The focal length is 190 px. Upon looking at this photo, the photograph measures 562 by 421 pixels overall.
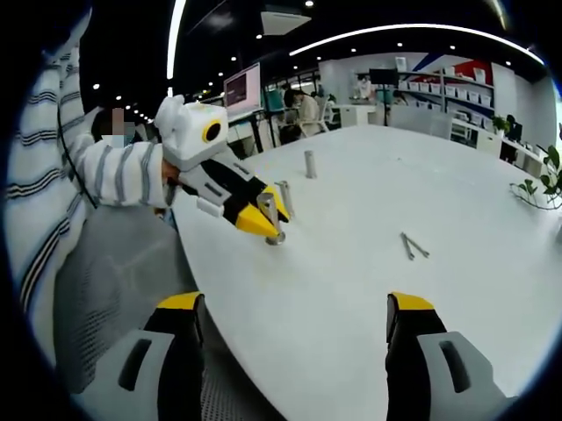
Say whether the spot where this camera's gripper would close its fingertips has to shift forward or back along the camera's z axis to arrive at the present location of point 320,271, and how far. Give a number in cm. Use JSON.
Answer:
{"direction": "forward", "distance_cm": 9.1}

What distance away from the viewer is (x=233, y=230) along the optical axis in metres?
0.315

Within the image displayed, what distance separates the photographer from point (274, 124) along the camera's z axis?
6.808 ft

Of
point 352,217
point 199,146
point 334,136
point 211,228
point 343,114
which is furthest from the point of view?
point 343,114

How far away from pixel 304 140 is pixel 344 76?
5.424m

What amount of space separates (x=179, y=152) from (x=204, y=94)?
225.50 inches

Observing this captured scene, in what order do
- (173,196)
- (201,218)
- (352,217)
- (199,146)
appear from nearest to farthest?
1. (199,146)
2. (173,196)
3. (352,217)
4. (201,218)

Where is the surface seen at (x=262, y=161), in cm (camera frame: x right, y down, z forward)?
(-9.6, -18.2, 62.2)

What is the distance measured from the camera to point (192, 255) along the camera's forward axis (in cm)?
27.3

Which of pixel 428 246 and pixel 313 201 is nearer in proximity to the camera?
pixel 428 246

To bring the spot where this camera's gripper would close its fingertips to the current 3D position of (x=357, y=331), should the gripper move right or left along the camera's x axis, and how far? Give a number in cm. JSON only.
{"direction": "right", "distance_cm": 6.0}

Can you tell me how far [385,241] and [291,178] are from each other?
289mm

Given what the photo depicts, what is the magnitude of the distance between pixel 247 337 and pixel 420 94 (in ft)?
18.809

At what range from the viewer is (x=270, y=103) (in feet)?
5.816

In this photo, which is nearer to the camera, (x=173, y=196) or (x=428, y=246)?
(x=428, y=246)

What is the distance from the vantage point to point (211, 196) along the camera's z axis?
18.6 cm

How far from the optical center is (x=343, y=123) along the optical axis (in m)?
3.277

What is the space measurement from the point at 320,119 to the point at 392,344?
2.497 m

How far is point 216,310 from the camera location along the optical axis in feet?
0.609

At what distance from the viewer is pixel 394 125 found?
37.90 inches

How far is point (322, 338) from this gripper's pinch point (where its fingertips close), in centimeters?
6.5

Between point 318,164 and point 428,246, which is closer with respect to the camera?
point 428,246

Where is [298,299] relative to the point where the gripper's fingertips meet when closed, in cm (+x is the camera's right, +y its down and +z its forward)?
(0.4, 3.2, 6.3)

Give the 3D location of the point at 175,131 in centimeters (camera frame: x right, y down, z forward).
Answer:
(-12.2, -8.8, 15.5)

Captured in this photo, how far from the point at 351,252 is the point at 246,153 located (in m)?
2.410

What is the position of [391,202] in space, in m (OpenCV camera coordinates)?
(0.185, -0.022, 0.307)

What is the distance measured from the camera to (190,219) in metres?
0.375
